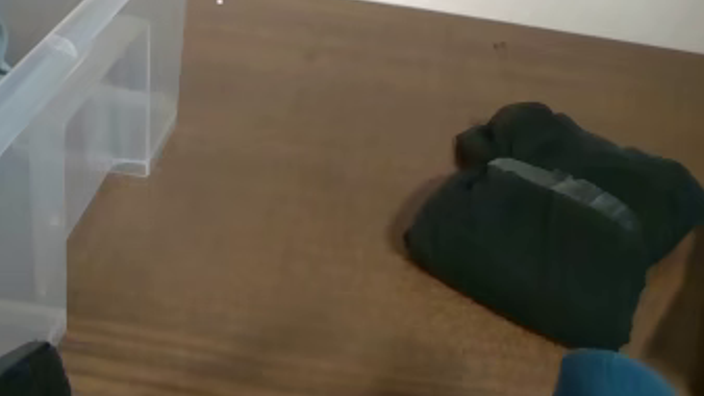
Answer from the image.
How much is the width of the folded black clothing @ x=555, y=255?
Roughly 4.2 inches.
